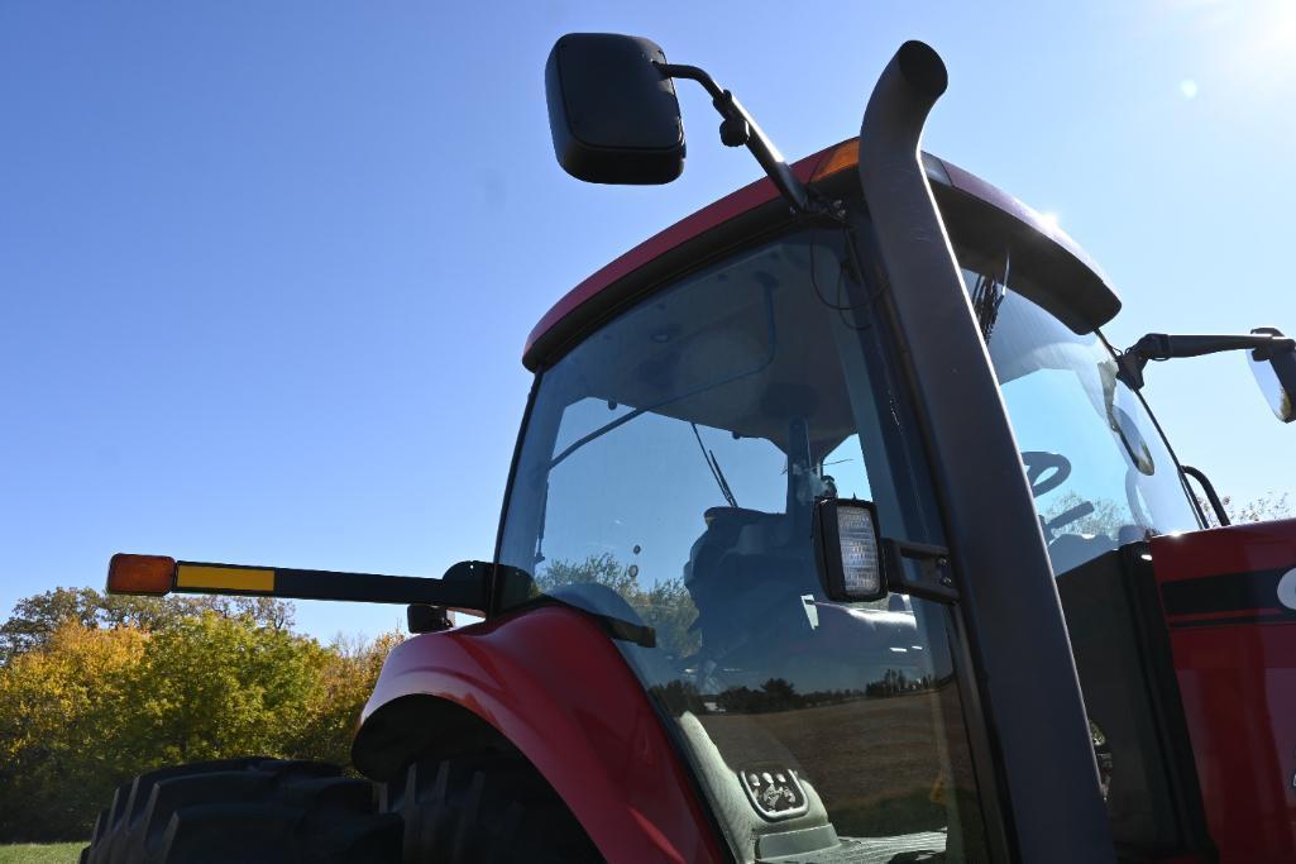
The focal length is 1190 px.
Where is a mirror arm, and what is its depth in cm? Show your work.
Position in the image: (747, 137)
Edges: (655, 60), (818, 213)
Apparent span = √((818 − 655)² + (213 − 60)²) = 224 px
Physical span ≈ 46.4 cm
Depth = focal length × physical span / apparent span = 1190 × 46.4 / 224 = 246.5 cm
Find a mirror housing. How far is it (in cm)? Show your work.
Position in the image: (613, 110)
Edges: (572, 34), (654, 184)
Apparent span = √((654 − 572)² + (184 − 34)²) = 171 px
Physical span ≈ 33.0 cm
Depth = focal length × physical span / apparent span = 1190 × 33.0 / 171 = 229.6 cm
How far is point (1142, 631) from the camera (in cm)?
250.3
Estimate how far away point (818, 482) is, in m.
2.69
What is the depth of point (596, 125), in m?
2.29
